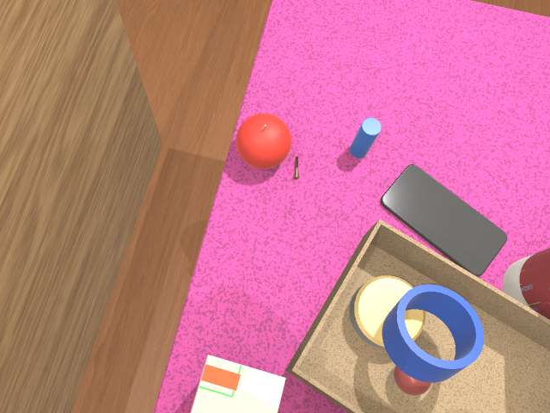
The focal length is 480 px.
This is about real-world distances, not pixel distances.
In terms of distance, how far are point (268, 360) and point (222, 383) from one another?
0.198 metres

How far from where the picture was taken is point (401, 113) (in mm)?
711

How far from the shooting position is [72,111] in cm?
90.9

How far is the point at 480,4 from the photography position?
2.575ft

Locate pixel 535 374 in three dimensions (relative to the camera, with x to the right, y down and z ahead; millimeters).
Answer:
(315, 204, 603)

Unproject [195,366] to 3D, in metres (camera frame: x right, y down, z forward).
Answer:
(-0.096, 0.192, 0.578)

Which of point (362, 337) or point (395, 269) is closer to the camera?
point (362, 337)

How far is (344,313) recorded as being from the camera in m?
0.609

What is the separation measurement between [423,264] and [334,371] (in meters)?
0.169

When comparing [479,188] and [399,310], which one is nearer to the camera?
[399,310]

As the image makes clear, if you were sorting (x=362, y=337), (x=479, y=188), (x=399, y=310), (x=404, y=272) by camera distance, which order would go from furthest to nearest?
1. (x=479, y=188)
2. (x=404, y=272)
3. (x=362, y=337)
4. (x=399, y=310)

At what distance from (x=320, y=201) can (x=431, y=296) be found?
0.189 meters

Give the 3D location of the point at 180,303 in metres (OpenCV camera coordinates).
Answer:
(-0.286, 0.291, 1.443)

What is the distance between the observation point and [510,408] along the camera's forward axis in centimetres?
58.9

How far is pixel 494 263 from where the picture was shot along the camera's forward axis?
0.648 meters

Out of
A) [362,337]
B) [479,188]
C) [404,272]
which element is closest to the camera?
[362,337]

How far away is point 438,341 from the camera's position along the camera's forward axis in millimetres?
607

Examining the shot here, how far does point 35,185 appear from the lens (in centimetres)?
83.5

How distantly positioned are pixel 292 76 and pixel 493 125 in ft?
0.980

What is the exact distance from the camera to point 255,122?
2.018 ft

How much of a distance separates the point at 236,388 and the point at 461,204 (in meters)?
0.416

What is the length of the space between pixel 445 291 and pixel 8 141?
2.135ft
